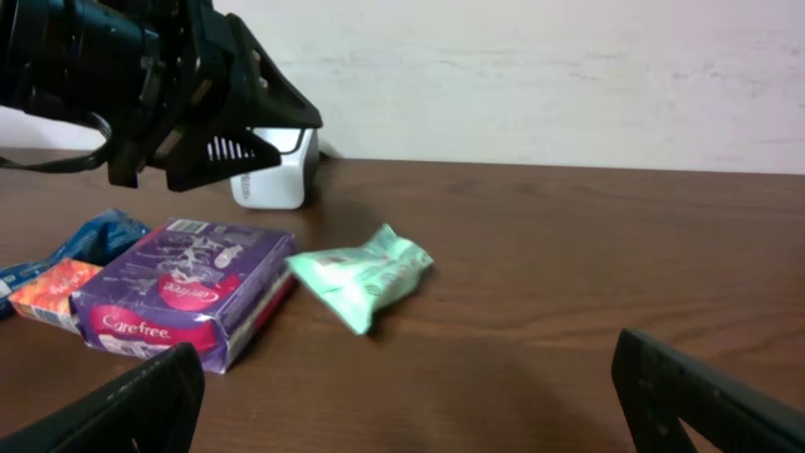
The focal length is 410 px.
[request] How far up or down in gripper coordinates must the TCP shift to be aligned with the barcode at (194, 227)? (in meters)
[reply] down: 0.075
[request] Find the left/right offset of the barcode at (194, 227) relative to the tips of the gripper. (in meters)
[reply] left: 0.176
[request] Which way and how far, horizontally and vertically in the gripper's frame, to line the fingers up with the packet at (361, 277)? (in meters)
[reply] left: 0.030, down: 0.096
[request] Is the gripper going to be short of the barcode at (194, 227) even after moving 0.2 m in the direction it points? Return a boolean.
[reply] True
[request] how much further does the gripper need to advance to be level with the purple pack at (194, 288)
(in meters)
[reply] 0.164
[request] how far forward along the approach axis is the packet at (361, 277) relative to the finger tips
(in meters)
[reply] 0.197
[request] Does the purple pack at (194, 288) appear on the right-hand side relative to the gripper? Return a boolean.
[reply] False
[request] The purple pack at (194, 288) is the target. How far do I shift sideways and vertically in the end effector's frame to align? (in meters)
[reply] left: 0.142, down: 0.085
